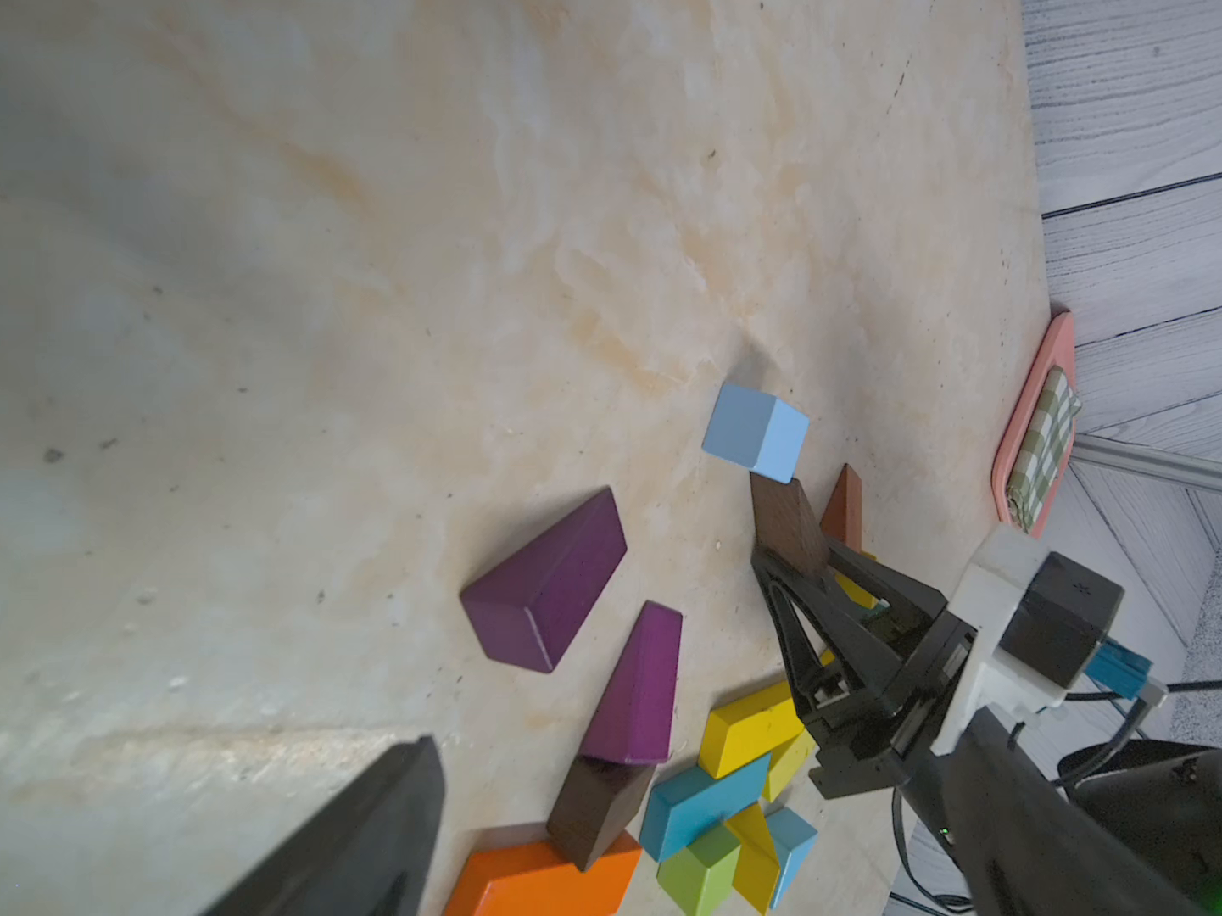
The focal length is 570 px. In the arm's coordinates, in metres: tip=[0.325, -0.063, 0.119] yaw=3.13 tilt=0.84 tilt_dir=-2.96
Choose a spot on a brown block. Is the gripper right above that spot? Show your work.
Brown block: pixel (599, 797)
Spot straight below the gripper: (406, 540)
Offset right in the picture: about 0.050 m
Offset up in the picture: about -0.119 m
Picture right, in the arm's axes = (cos(yaw), sin(yaw)) = (cos(3.13), sin(3.13)) = (-1.000, 0.012)
Picture up, in the arm's axes = (-sin(yaw), cos(yaw)) = (-0.012, -1.000)
Move = offset right * picture right + offset up * picture up = 0.050 * (-1.000, 0.012) + (-0.119) * (-0.012, -1.000) = (-0.049, 0.120) m
Target = tip + move = (0.325, -0.063) + (-0.049, 0.120) = (0.276, 0.057) m
Distance to move = sqrt((-0.049)^2 + 0.120^2) = 0.130 m
Lined up (within 0.02 m)? 0.130 >= 0.02, so no
